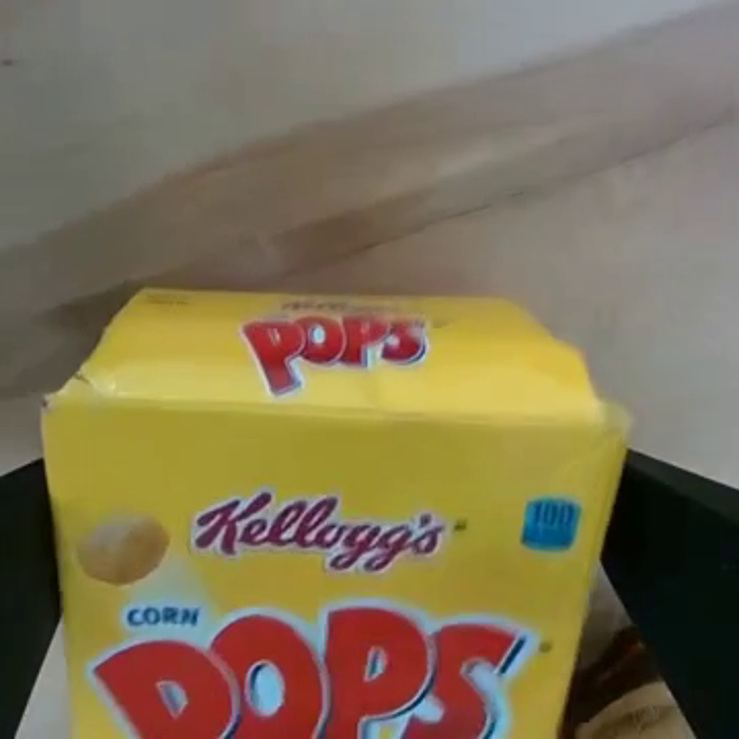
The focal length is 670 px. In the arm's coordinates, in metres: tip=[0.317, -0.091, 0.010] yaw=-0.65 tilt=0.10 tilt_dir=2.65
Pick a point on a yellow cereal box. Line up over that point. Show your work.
Yellow cereal box: pixel (337, 458)
Where the gripper would land: (354, 477)
Gap right in the image ≈ -0.003 m
Gap up in the image ≈ 0.017 m
Image right, in the arm's axes = (cos(yaw), sin(yaw)) = (cos(-0.65), sin(-0.65)) = (0.796, -0.605)
Image up, in the arm's axes = (-sin(yaw), cos(yaw)) = (0.605, 0.796)
Move = gap right × image right + gap up × image up = -0.003 × (0.796, -0.605) + 0.017 × (0.605, 0.796) = (0.008, 0.015) m
Goal = tip + move = (0.317, -0.091) + (0.008, 0.015) = (0.325, -0.076) m
Length of the move = √(0.008² + 0.015²) = 0.017 m
Lined up to begin with (within 0.02 m)? 0.017 < 0.02, so yes
